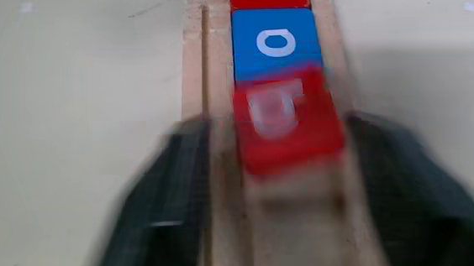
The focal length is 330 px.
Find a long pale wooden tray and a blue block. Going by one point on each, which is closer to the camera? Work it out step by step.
Long pale wooden tray: pixel (293, 243), depth: about 9.7 cm
Blue block: pixel (275, 40), depth: about 12.4 cm
Depths: 9.7 < 12.4
Answer: long pale wooden tray
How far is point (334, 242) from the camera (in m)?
0.097
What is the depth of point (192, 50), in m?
0.130
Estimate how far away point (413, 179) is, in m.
0.068
